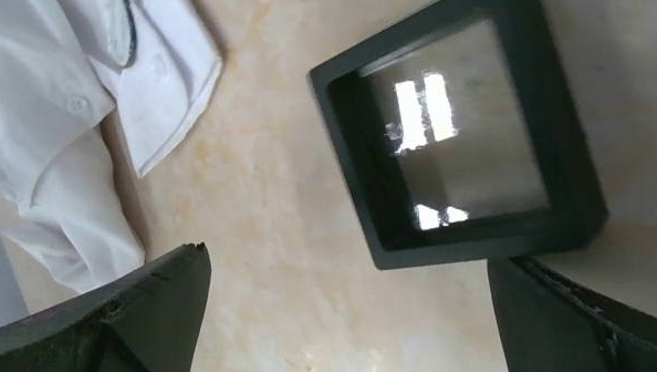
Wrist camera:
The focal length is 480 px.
**Question:** Which is closer to the camera if you compare point (24, 252) and point (39, 68)?
**Answer:** Point (39, 68).

**Question:** Length of the straight line joining point (24, 252) and point (132, 192)?
**Answer:** 396 mm.

**Question:** camera-to-point (132, 192) minus camera-to-point (97, 14)?
**Answer:** 45 mm.

**Question:** checking depth order, point (105, 134) or point (595, 259) nearer the camera?
**Answer:** Point (595, 259).

**Question:** how far away is point (153, 95) from the camera in this shot
**Answer:** 257 mm.

